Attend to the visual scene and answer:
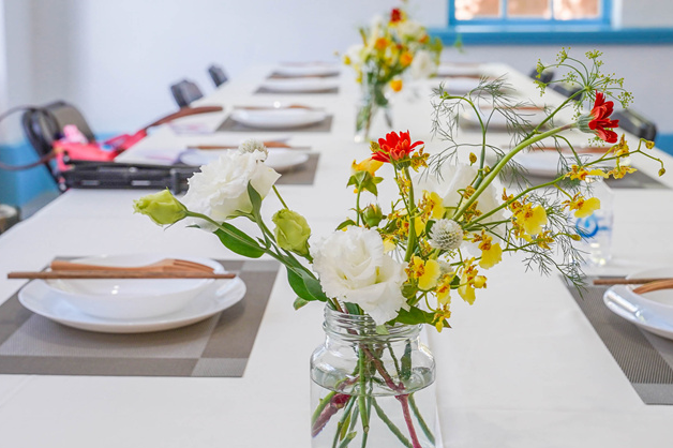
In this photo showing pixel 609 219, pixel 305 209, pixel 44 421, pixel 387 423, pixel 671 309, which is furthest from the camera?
pixel 305 209

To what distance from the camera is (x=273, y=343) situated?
1199mm

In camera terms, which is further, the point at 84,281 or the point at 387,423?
the point at 84,281

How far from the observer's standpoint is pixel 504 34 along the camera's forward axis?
543cm

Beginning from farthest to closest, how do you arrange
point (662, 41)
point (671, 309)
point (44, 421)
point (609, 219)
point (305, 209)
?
point (662, 41)
point (305, 209)
point (609, 219)
point (671, 309)
point (44, 421)

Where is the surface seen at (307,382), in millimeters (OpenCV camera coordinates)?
(-35, 185, 1092)

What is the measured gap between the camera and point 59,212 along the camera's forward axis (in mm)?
1905

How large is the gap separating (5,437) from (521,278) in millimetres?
821

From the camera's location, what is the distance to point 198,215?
770 millimetres

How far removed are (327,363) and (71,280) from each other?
0.64 m

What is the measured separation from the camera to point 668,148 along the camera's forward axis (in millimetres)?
5543

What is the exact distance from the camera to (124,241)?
171 centimetres

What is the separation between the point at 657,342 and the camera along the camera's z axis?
1185 millimetres

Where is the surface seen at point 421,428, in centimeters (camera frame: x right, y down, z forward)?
(8, 18, 83)

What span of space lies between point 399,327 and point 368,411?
83 mm

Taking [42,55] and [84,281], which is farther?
[42,55]

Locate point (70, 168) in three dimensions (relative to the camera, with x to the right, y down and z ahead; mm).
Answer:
(-608, -126, 2093)

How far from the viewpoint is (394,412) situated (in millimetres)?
804

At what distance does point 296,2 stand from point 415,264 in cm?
502

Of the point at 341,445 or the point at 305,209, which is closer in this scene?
the point at 341,445

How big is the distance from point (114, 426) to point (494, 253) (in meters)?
0.47

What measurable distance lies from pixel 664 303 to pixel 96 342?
746 millimetres

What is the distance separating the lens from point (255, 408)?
1.02 metres
